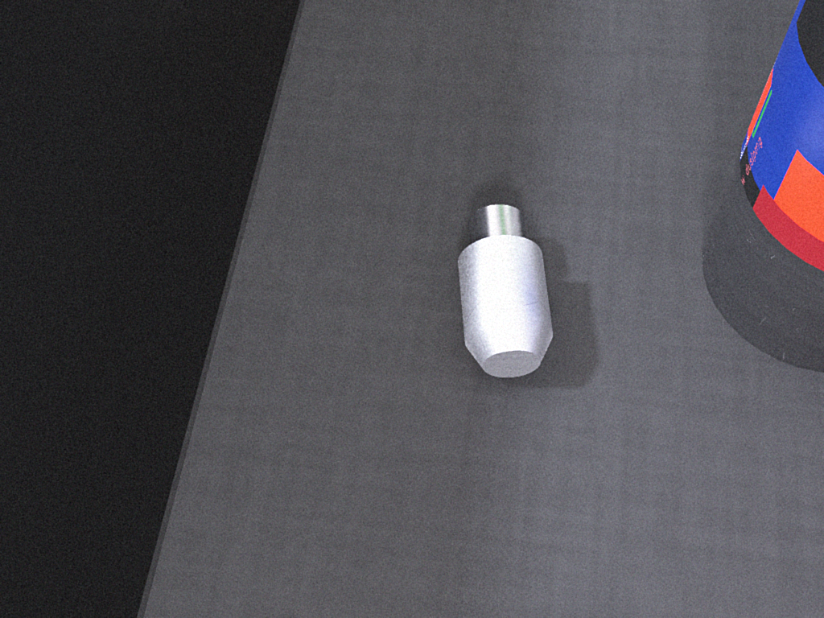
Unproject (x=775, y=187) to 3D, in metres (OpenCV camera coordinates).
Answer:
(0.079, -0.026, 0.244)

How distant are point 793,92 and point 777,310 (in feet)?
0.198

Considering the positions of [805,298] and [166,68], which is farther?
[166,68]

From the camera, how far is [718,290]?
0.937ft

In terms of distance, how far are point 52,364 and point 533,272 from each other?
0.501ft

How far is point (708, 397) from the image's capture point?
0.906 ft

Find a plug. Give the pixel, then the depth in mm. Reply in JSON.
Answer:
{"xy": [504, 294], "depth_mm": 266}

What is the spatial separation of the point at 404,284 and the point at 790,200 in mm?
99

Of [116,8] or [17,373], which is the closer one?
[17,373]

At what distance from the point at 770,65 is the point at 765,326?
0.098 m

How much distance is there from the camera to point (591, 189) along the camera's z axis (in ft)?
1.013

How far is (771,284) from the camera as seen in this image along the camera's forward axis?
26.3 cm

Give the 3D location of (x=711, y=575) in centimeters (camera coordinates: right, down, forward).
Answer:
(6.8, 6.0, 25.3)

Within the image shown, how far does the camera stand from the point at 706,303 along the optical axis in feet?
0.951

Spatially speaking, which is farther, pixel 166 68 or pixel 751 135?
pixel 166 68

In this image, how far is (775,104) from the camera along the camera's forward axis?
0.237 metres

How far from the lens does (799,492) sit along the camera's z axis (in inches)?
10.37

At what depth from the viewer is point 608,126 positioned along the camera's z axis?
320 millimetres
